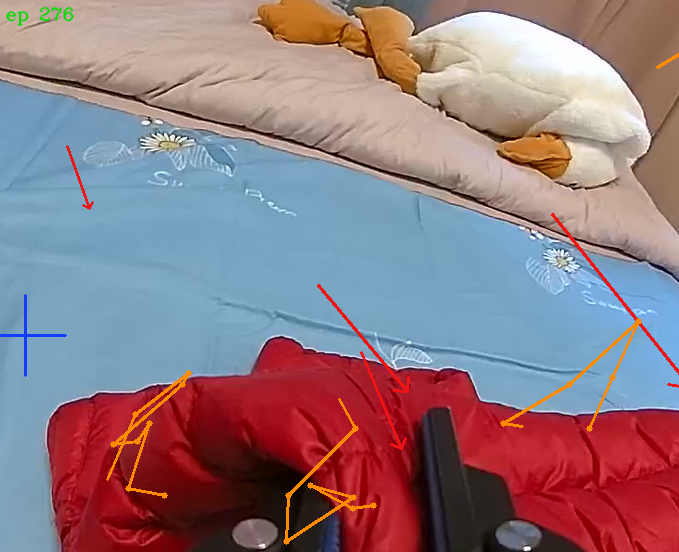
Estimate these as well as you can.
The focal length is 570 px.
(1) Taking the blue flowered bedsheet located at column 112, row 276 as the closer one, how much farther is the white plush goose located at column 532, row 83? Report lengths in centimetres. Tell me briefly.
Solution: About 41.2 cm further away.
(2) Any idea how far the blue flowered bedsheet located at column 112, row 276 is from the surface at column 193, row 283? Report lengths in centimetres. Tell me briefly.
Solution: roughly 7.4 cm
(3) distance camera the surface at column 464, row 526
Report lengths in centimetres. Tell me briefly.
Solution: Close to 7.8 cm.
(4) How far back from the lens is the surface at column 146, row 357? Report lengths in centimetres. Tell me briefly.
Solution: 41.9 cm.
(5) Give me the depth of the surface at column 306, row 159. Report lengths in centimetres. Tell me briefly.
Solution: Close to 75.9 cm.
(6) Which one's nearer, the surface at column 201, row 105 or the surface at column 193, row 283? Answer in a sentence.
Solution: I'd say the surface at column 193, row 283.
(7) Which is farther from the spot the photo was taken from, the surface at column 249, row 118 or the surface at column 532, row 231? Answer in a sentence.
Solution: I think the surface at column 532, row 231.
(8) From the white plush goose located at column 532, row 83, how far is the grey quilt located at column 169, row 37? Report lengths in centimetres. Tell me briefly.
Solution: About 58.7 cm apart.
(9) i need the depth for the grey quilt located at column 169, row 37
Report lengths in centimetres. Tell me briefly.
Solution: About 75.8 cm from the camera.
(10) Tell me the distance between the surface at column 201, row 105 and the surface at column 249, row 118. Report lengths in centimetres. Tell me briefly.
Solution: Approximately 6.9 cm.
